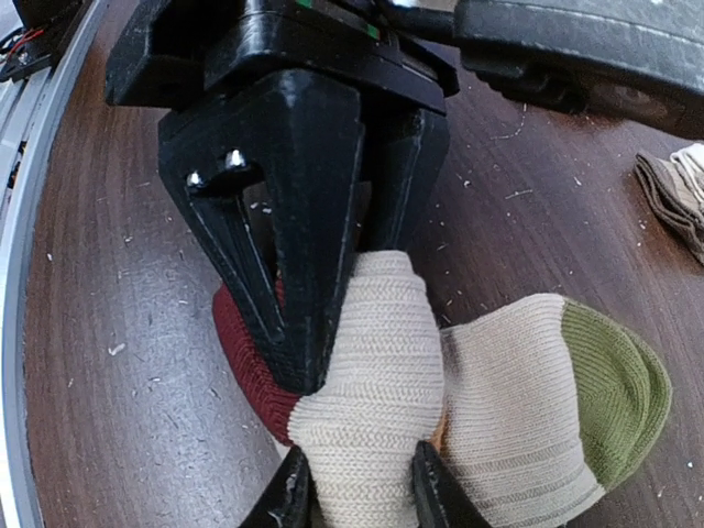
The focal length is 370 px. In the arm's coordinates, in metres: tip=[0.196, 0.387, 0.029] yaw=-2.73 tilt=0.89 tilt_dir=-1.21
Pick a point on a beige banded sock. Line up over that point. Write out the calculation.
Beige banded sock: at (358, 429)
Going straight down, the gripper lands at: (363, 462)
Offset right in the image ≈ -0.003 m
Offset up in the image ≈ 0.009 m
Image right, in the arm's axes = (cos(yaw), sin(yaw)) = (cos(-2.73), sin(-2.73)) = (-0.916, -0.400)
Image up, in the arm's axes = (-sin(yaw), cos(yaw)) = (0.400, -0.916)
Move = offset right × image right + offset up × image up = -0.003 × (-0.916, -0.400) + 0.009 × (0.400, -0.916) = (0.006, -0.007) m
Target = tip + move = (0.196, 0.387) + (0.006, -0.007) = (0.202, 0.380) m
Distance to move = √(0.006² + (-0.007)²) = 0.009 m
Lined up before moving (within 0.02 m)? 0.009 < 0.02, so yes
